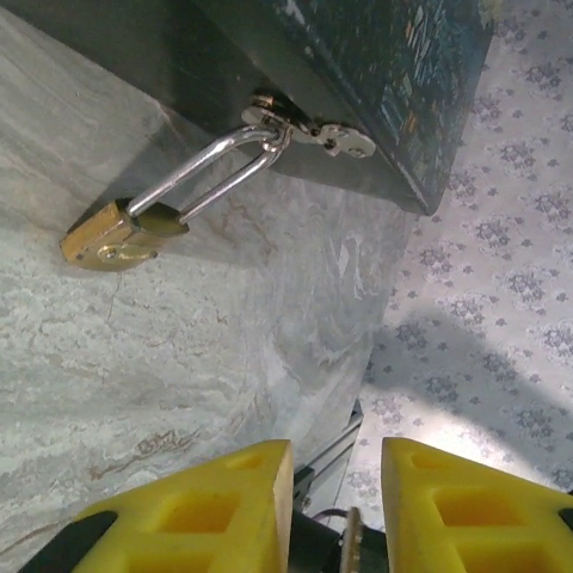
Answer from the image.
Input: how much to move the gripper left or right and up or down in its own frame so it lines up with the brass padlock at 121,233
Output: left by 0.062 metres / up by 0.028 metres
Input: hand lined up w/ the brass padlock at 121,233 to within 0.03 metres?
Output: no
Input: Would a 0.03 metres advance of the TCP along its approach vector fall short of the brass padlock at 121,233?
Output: yes
